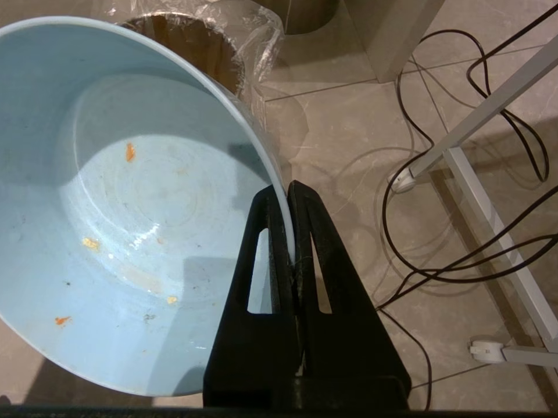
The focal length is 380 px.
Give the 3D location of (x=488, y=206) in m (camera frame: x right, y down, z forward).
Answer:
(0.335, -0.004, 0.622)

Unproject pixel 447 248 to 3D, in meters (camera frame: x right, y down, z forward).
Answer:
(0.321, 0.076, 0.737)

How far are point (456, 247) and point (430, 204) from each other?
9.6 centimetres

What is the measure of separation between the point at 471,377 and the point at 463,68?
0.652m

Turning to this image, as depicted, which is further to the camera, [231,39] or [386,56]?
[386,56]

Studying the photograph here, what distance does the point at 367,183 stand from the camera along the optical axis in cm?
75.9

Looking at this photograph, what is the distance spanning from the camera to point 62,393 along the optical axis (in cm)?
58.5

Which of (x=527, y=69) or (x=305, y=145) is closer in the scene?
(x=527, y=69)

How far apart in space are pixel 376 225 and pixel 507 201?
286 millimetres

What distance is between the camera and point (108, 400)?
59.4 cm

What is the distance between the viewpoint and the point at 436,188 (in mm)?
773

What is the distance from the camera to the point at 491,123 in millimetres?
833

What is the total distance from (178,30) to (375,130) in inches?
18.14

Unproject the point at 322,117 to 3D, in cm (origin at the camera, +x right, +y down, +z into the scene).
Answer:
(8.9, -19.1, 79.3)

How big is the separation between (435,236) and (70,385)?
700 millimetres

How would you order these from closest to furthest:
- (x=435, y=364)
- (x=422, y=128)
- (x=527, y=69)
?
(x=527, y=69), (x=435, y=364), (x=422, y=128)

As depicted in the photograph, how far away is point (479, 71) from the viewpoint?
87.4cm

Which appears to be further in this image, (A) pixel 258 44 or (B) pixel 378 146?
(B) pixel 378 146

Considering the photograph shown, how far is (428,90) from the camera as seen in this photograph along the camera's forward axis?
2.764ft

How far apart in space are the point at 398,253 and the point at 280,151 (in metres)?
0.304

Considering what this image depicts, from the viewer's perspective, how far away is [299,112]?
2.592 feet

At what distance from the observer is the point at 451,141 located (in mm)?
595

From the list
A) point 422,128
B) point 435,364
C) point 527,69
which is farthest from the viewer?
point 422,128
